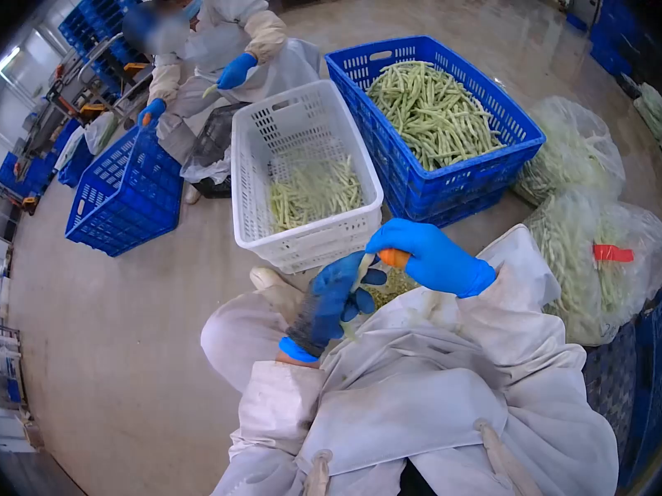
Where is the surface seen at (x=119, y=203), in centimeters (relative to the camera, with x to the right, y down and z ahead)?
(-99.0, -22.4, 87.7)

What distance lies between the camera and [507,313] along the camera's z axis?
0.225 metres

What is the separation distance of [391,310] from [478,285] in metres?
0.406

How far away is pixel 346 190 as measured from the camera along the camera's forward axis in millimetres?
970

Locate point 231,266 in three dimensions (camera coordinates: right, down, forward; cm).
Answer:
(-40.8, 7.4, 99.2)

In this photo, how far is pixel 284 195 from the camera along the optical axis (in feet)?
3.302

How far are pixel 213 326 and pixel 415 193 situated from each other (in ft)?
1.856

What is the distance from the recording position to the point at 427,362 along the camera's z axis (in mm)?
377

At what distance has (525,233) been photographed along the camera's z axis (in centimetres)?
38.3

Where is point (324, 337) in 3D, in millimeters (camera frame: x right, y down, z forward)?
(-8, 119, 324)

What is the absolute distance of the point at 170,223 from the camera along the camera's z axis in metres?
1.148

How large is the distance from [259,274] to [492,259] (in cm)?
74.4

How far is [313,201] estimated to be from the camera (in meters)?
1.013

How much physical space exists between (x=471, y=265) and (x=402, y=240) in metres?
0.088

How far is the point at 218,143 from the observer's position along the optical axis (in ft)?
3.751

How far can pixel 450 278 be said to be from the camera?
26.9 cm

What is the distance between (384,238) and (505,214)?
0.930 m
